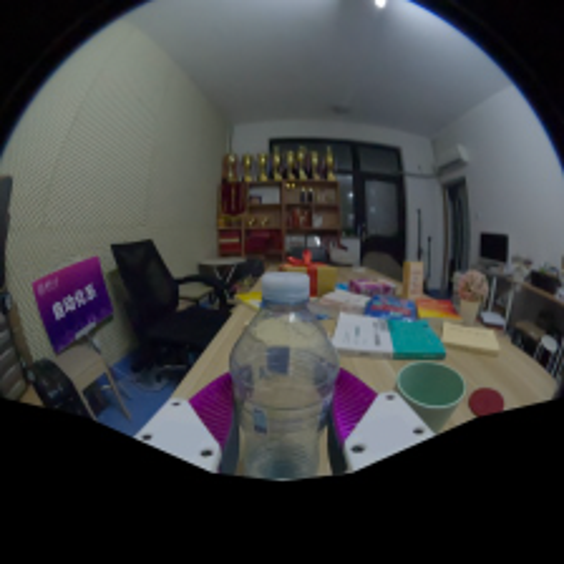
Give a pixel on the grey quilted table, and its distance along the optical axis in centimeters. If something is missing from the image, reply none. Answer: none
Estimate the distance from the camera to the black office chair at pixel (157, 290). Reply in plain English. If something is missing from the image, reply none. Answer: The depth of the black office chair at pixel (157, 290) is 135 cm.
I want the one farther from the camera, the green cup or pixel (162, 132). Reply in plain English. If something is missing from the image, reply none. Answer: Between the green cup and pixel (162, 132), the one lying at greater depth is pixel (162, 132).
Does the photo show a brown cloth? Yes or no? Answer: No
